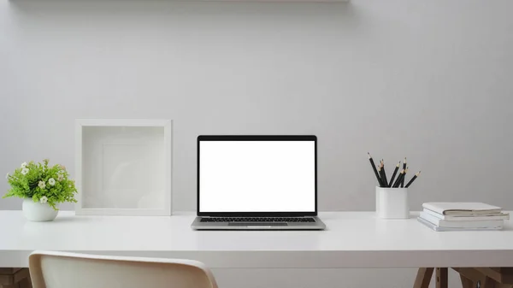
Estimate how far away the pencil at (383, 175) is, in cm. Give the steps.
Edges: (381, 162), (385, 186)
Actual span parallel to the image plane ≈ 8.6 cm
Span in pixels = √((385 − 381)² + (186 − 162)²) = 24 px
Focal length ≈ 510 px
Depth = focal length × actual span / span in pixels = 510 × 8.6 / 24 = 182.8 cm
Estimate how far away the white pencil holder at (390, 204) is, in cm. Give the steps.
Edges: (375, 202), (408, 202)
Actual span parallel to the image plane ≈ 11.0 cm
Span in pixels = 408 − 375 = 33 px
Depth = focal length × actual span / span in pixels = 510 × 11.0 / 33 = 170.0 cm
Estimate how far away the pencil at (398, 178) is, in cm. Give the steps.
Edges: (405, 170), (394, 187)
Actual span parallel to the image plane ≈ 6.8 cm
Span in pixels = √((405 − 394)² + (187 − 170)²) = 20 px
Depth = focal length × actual span / span in pixels = 510 × 6.8 / 20 = 173.4 cm
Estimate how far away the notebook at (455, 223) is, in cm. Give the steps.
Edges: (417, 217), (503, 225)
Actual span parallel to the image plane ≈ 25.7 cm
Span in pixels = √((503 − 417)² + (225 − 217)²) = 86 px
Depth = focal length × actual span / span in pixels = 510 × 25.7 / 86 = 152.4 cm
